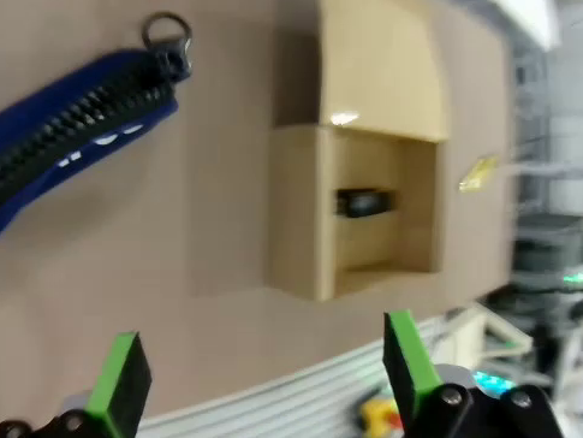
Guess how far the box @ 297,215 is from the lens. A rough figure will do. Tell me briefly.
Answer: I'd say 45 centimeters.
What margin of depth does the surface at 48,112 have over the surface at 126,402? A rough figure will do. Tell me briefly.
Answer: 14 centimeters.
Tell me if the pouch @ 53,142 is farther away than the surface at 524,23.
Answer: no
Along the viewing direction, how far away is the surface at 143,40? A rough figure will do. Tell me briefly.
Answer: About 37 centimeters.
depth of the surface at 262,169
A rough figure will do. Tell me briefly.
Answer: Its depth is about 48 centimeters.
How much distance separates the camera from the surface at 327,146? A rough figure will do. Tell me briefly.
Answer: About 43 centimeters.
